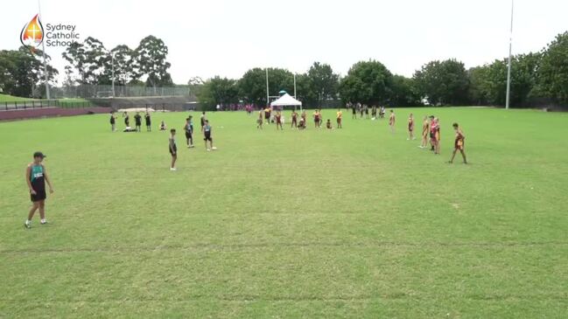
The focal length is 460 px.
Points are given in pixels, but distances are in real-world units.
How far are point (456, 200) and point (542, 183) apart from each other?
3.47 meters

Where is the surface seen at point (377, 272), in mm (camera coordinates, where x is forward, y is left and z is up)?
(6285, -1287, -1552)

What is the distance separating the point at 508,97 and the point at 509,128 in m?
33.7

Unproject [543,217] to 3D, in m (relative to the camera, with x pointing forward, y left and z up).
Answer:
(8.91, -5.07, -1.13)

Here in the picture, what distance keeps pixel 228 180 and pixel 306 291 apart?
793 cm

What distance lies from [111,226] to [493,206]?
7.86 meters

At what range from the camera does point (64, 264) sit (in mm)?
6797

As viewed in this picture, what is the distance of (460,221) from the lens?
870 cm

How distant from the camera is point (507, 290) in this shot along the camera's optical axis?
567 centimetres

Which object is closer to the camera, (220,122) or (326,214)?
(326,214)

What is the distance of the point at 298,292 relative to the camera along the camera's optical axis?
5.71 m

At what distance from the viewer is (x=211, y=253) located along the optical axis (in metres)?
7.15

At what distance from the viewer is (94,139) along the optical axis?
27.3 metres

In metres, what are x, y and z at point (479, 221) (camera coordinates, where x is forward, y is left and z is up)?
(8.68, -3.70, -1.18)

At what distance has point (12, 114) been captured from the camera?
4944 centimetres

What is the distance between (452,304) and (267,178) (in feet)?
28.3

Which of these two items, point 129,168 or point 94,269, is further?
point 129,168

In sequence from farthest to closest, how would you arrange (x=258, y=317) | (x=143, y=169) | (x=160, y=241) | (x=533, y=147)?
1. (x=533, y=147)
2. (x=143, y=169)
3. (x=160, y=241)
4. (x=258, y=317)

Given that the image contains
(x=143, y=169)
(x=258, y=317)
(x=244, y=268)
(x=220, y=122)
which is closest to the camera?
(x=258, y=317)

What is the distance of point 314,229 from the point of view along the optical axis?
836 centimetres

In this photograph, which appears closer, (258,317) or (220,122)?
(258,317)

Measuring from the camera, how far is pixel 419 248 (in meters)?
7.20

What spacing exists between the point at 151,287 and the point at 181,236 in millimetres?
2165
